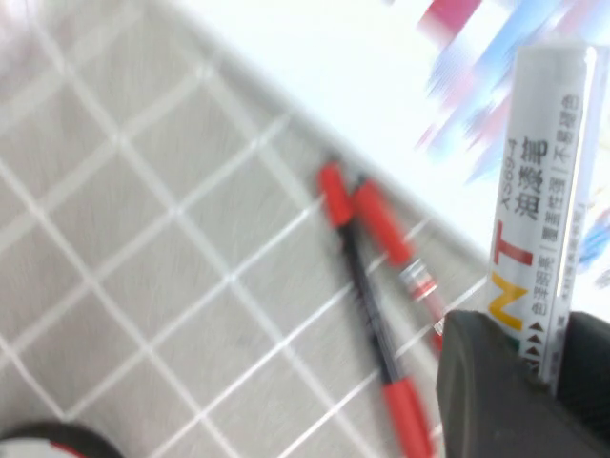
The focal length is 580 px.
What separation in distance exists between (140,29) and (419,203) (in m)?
0.148

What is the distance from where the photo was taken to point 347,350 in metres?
0.269

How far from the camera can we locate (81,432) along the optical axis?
261 mm

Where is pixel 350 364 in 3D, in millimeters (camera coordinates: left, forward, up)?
(-24, 269, -59)

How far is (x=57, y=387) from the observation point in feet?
0.863

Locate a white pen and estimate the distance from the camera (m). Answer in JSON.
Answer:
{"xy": [543, 190], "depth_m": 0.100}

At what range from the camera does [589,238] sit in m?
0.269

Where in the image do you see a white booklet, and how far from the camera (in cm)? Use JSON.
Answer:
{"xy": [362, 77], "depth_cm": 26.2}

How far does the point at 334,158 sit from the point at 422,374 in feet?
0.354

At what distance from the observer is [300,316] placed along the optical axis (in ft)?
0.880

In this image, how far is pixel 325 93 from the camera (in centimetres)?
26.2

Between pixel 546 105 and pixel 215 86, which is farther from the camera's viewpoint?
pixel 215 86

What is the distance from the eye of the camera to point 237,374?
267mm

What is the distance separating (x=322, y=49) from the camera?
0.260 meters

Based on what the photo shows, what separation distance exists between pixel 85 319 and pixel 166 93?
109mm

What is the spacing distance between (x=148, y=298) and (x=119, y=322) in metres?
0.017

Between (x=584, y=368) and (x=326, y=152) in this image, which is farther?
(x=326, y=152)

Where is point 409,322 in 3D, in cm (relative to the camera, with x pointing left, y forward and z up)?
(-5.2, 26.9, -4.0)
